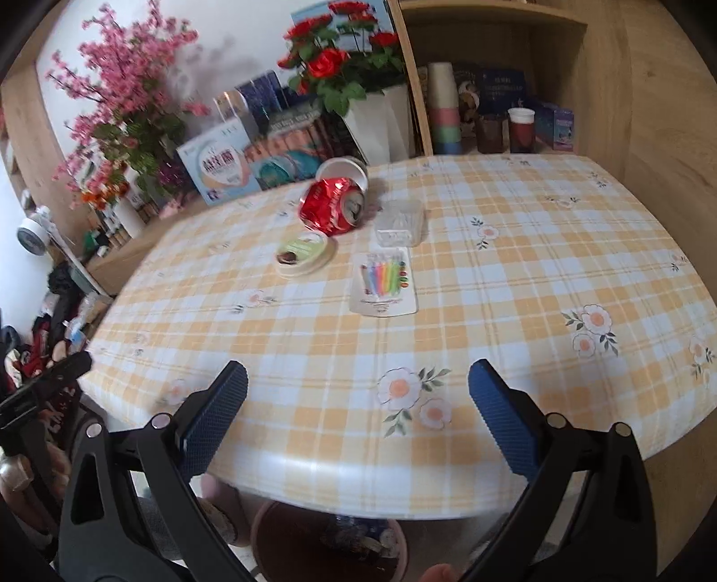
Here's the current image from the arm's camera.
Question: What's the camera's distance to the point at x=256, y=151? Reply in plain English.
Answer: That's 0.588 m.

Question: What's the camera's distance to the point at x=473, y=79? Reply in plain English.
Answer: That's 0.532 m.

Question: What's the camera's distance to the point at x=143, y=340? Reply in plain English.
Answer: That's 0.361 m.

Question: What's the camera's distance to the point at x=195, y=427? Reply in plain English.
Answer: That's 0.066 m.

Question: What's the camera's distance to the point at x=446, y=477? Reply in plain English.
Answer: That's 0.160 m.

